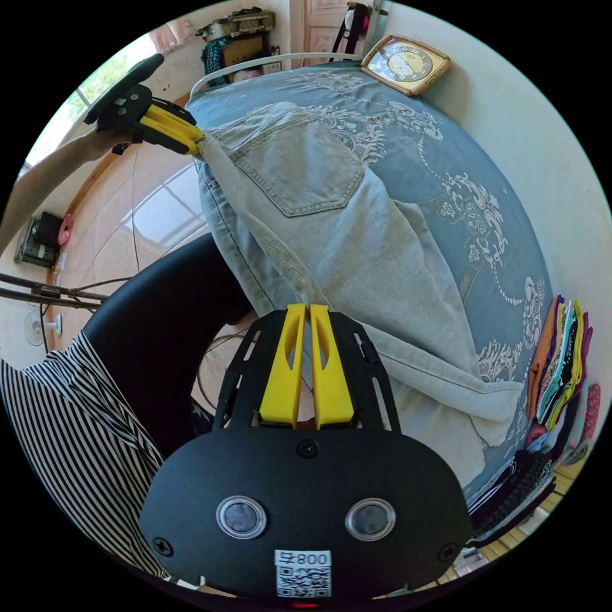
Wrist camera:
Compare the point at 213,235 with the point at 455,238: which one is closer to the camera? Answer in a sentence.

The point at 213,235 is nearer the lens.

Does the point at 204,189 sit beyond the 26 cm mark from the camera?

Yes.

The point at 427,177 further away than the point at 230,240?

Yes.

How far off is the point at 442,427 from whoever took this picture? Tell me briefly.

Roughly 36.4 cm.

